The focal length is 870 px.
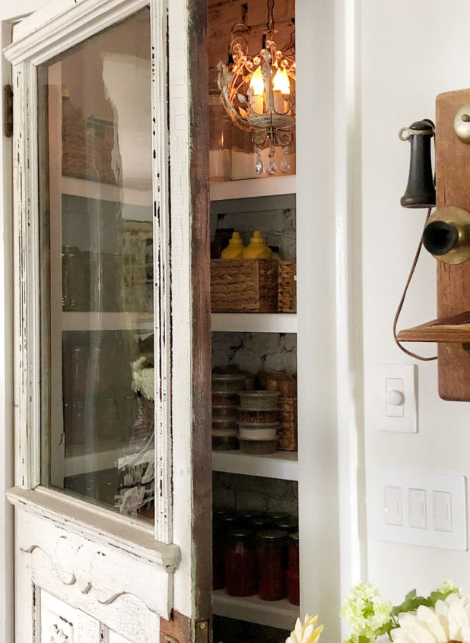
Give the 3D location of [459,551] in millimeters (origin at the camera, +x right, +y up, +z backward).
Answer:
(376, -385, -1431)

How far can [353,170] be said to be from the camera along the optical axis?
1.54 m

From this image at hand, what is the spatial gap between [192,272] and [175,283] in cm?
4

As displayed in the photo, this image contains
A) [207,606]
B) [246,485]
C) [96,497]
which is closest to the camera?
[207,606]

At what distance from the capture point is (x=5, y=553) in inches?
80.1

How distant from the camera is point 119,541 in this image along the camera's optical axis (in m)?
1.53

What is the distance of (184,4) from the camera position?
140 cm

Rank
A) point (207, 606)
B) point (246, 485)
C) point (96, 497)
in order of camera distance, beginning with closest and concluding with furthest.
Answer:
point (207, 606) → point (96, 497) → point (246, 485)

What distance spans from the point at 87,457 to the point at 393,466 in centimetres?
65

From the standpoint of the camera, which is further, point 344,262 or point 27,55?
point 27,55

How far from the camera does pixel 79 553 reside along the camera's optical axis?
67.6 inches

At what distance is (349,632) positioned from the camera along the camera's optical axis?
4.95 feet

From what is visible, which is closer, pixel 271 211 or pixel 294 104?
pixel 294 104

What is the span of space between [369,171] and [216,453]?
74 cm

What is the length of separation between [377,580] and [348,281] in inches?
21.0

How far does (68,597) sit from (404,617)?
854 millimetres

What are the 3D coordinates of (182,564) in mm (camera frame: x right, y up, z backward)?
(-87, -398, -1404)

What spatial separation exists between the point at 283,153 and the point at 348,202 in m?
0.56

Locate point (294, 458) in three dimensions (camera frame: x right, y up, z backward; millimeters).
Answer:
(128, -293, -1836)

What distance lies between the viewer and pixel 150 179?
1550 millimetres

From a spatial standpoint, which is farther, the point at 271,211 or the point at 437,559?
the point at 271,211

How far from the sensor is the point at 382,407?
1513mm

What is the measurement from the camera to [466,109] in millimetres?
1258
